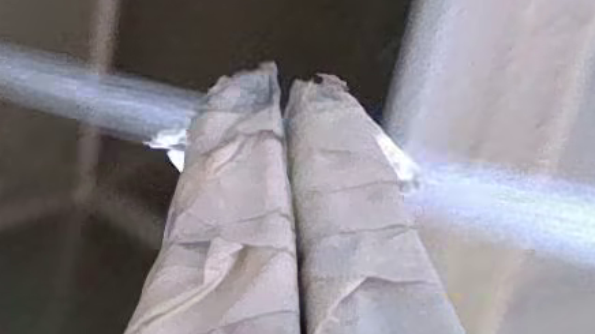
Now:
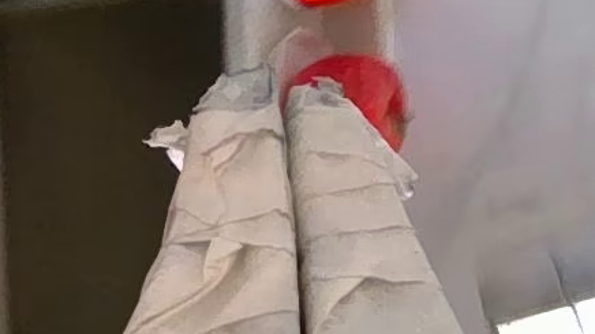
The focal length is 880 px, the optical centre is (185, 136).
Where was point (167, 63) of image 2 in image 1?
out of view
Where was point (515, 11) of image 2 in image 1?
out of view
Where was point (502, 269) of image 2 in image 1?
out of view
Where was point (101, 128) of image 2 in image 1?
out of view
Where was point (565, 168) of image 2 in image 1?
out of view
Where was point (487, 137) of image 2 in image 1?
out of view
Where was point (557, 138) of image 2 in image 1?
out of view
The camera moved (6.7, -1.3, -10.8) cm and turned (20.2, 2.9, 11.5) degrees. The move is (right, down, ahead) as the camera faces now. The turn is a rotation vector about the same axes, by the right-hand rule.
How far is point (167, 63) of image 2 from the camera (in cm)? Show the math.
In image 1: out of view, so can't triangulate
Estimated depth ≈ 60.5 cm
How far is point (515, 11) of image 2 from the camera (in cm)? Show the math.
In image 1: out of view, so can't triangulate
Estimated depth ≈ 56.9 cm
